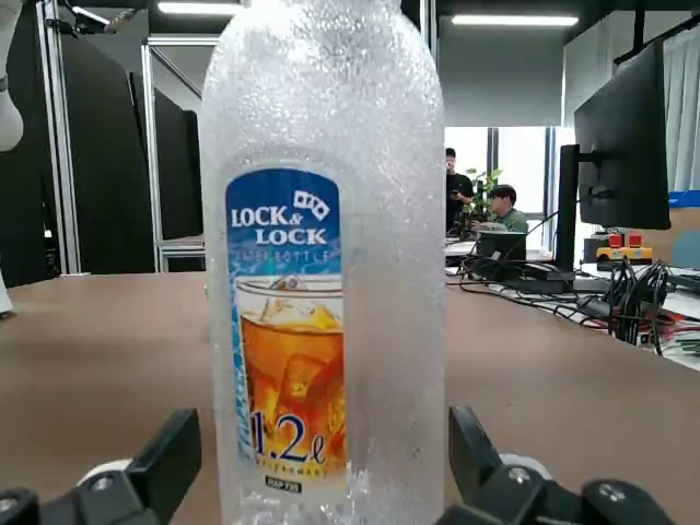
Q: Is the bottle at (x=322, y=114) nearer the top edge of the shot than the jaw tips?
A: Yes.
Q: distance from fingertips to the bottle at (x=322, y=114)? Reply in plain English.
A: Something like 10.4 centimetres.
